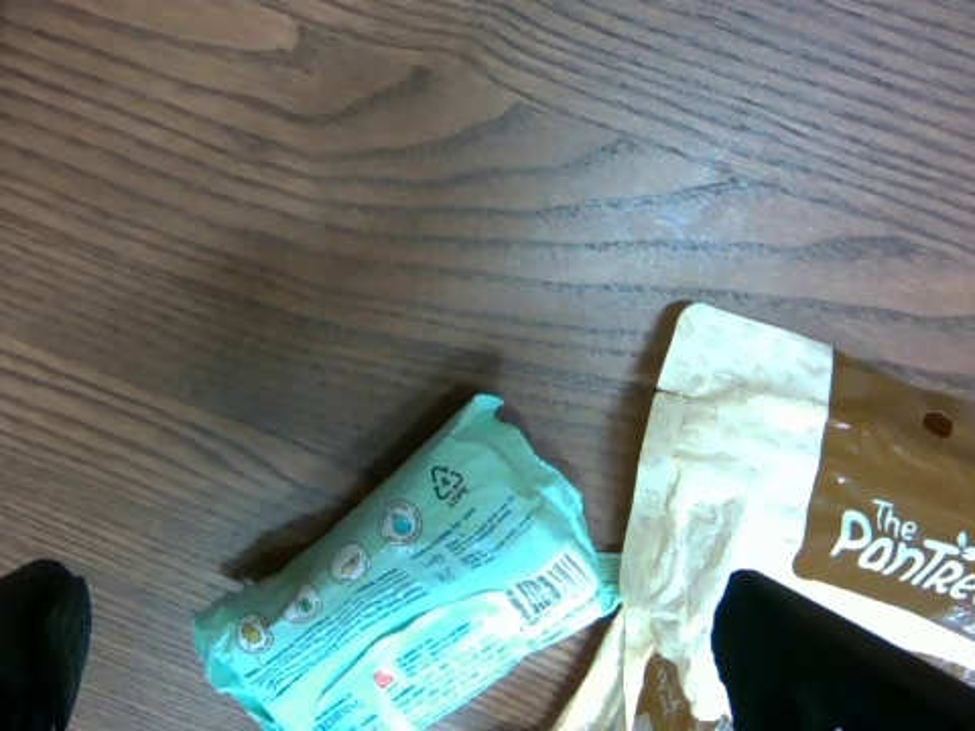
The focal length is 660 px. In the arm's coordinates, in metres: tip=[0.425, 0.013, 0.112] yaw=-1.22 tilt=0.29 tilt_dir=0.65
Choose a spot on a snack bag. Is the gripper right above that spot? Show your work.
Snack bag: at (839, 480)
Going straight down, the gripper lands at: (422, 408)
Error right in the image ≈ 0.111 m
Error up in the image ≈ -0.008 m
Image right, in the arm's axes = (cos(yaw), sin(yaw)) = (cos(-1.22), sin(-1.22)) = (0.344, -0.939)
Image up, in the arm's axes = (-sin(yaw), cos(yaw)) = (0.939, 0.344)
Move = error right · image right + error up · image up = 0.111 · (0.344, -0.939) + (-0.008) · (0.939, 0.344) = (0.031, -0.107) m
New position = tip + move = (0.425, 0.013) + (0.031, -0.107) = (0.456, -0.094) m
Distance to move = √(0.031² + (-0.107)²) = 0.111 m
Lined up (within 0.02 m)? 0.111 ≥ 0.02, so no
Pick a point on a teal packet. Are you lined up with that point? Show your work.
Teal packet: at (456, 575)
Going straight down, the gripper lands at: (422, 408)
Error right in the image ≈ 0.012 m
Error up in the image ≈ -0.044 m
Image right, in the arm's axes = (cos(yaw), sin(yaw)) = (cos(-1.22), sin(-1.22)) = (0.344, -0.939)
Image up, in the arm's axes = (-sin(yaw), cos(yaw)) = (0.939, 0.344)
Move = error right · image right + error up · image up = 0.012 · (0.344, -0.939) + (-0.044) · (0.939, 0.344) = (-0.037, -0.026) m
New position = tip + move = (0.425, 0.013) + (-0.037, -0.026) = (0.388, -0.013) m
Distance to move = √((-0.037)² + (-0.026)²) = 0.045 m
Lined up (within 0.02 m)? 0.045 ≥ 0.02, so no
